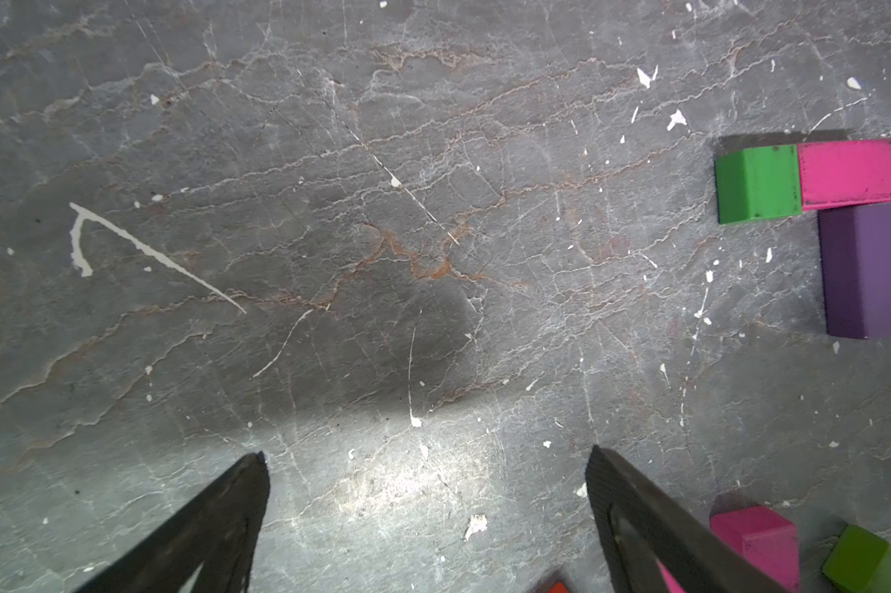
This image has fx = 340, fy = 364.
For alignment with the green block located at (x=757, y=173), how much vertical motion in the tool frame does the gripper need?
The green block located at (x=757, y=173) is 6.3 centimeters up.
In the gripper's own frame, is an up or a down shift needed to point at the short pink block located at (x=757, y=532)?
To aim directly at the short pink block located at (x=757, y=532), the end effector must shift, in its own frame, down.
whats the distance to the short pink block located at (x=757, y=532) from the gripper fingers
The short pink block located at (x=757, y=532) is 16.7 centimeters away.
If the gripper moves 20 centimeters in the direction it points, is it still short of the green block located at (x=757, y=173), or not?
No
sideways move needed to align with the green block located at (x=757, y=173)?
Close to 14.8 centimeters right.
